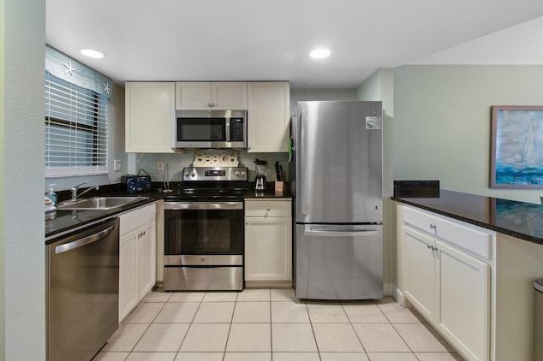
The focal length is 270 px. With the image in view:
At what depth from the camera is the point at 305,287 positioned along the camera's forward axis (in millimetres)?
2373

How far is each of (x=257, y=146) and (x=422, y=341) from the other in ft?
7.03

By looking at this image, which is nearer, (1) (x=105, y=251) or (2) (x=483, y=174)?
(1) (x=105, y=251)

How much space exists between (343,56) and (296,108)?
0.55m

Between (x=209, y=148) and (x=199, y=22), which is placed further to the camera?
(x=209, y=148)

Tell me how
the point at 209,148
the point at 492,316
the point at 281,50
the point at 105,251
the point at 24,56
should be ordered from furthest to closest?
the point at 209,148 → the point at 281,50 → the point at 105,251 → the point at 492,316 → the point at 24,56

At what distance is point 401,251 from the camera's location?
2.32 meters

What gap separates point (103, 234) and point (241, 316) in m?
1.22

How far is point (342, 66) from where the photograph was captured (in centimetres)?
246

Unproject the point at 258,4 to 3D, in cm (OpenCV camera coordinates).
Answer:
(-7, -98, 152)

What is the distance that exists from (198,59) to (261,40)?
2.09 ft

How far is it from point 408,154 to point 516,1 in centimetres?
162

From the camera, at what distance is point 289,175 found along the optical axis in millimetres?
2924

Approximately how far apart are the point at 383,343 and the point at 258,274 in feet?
3.94

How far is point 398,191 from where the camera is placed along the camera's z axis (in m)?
2.64

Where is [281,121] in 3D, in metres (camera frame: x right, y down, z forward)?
(0.10, -0.63, 2.87)

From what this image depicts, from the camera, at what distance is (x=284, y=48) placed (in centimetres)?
208

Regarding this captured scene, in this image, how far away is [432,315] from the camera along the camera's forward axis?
1.83 m

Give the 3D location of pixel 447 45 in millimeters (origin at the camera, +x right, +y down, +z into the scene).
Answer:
(1317, -1009, 2039)

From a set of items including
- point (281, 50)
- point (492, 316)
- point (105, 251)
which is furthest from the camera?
point (281, 50)

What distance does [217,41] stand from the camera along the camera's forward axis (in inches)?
77.4

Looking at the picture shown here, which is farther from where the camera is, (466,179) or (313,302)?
(466,179)

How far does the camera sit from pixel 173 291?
8.59 feet
